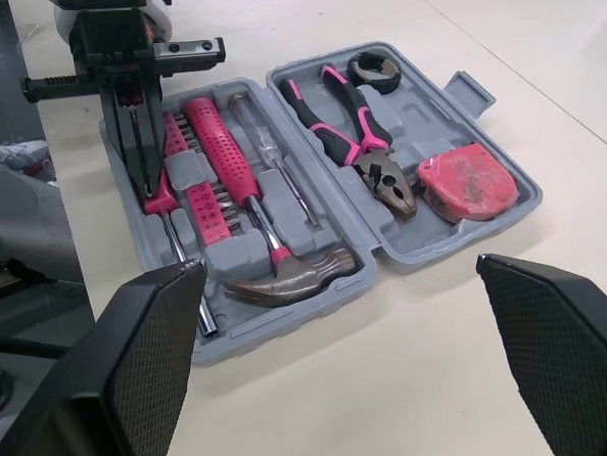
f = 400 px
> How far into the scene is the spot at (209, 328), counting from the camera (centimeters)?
I'd estimate 21.1 centimeters.
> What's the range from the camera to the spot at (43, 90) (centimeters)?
24.5 centimeters.
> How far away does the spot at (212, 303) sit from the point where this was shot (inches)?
Maybe 8.8 inches.
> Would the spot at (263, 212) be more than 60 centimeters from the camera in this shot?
no
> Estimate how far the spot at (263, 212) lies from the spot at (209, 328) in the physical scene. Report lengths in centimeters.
About 8.1 centimeters.
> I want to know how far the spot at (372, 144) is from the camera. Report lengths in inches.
Maybe 11.2 inches.
